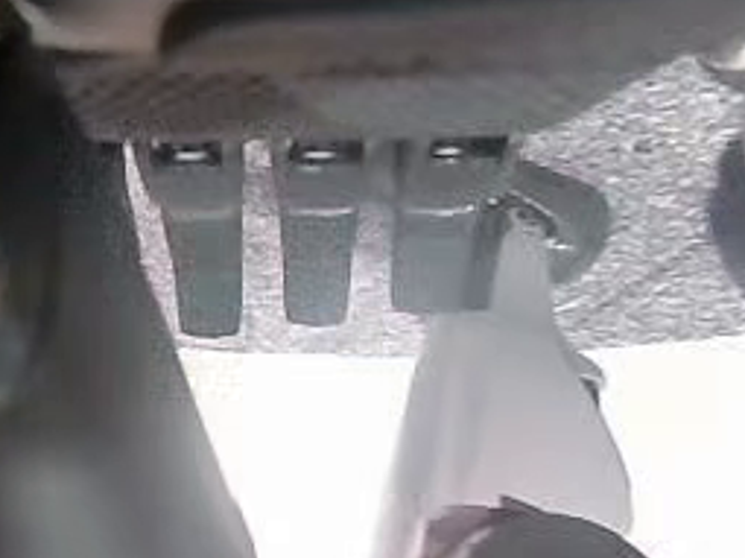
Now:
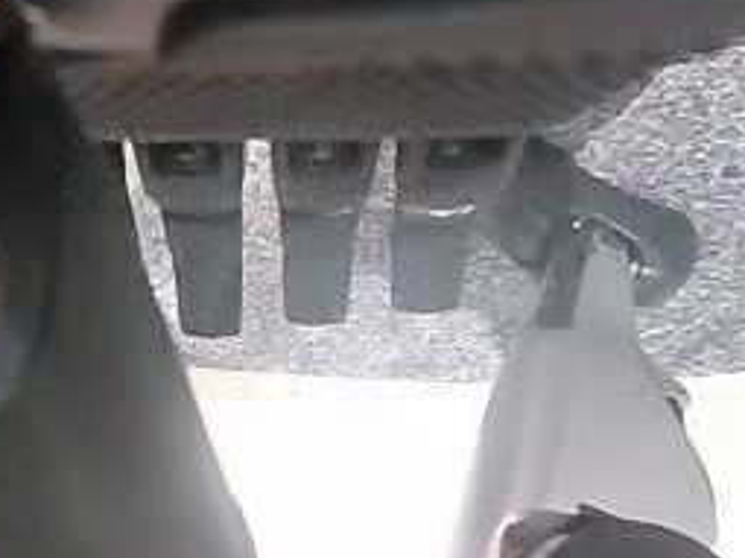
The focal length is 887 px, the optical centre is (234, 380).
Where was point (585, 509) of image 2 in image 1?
[507, 502]
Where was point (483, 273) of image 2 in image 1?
hidden
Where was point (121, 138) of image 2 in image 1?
on the gripper
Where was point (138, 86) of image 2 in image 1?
on the gripper
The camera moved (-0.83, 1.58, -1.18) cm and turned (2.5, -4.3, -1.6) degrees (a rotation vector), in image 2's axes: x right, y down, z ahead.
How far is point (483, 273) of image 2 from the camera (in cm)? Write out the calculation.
In image 1: hidden, so can't triangulate
Depth by eye ≈ 64.3 cm
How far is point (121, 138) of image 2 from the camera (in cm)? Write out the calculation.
In image 1: it moves with the camera, so can't triangulate
Depth by eye ≈ 8.7 cm
